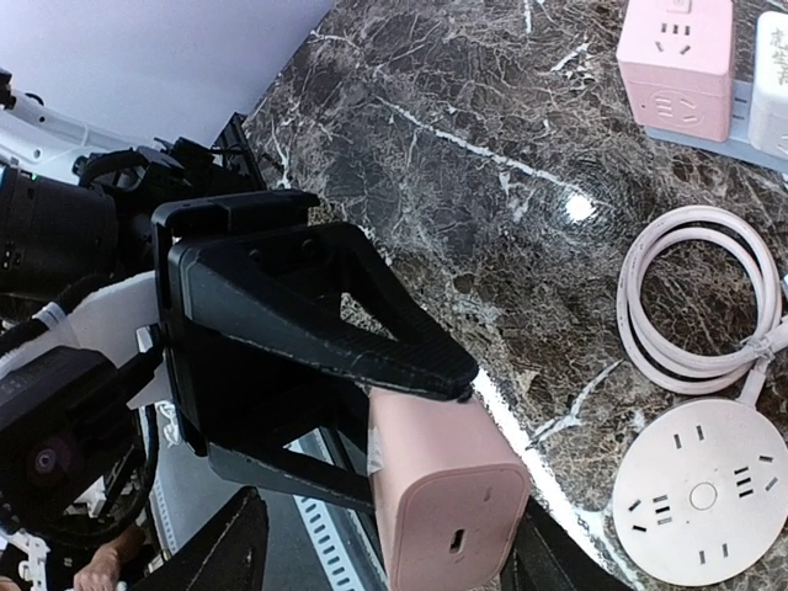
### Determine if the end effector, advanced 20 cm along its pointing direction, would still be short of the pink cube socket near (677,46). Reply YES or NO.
NO

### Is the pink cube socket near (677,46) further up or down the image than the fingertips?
Up

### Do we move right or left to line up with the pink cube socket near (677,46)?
Right

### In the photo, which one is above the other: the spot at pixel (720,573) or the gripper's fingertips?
The gripper's fingertips

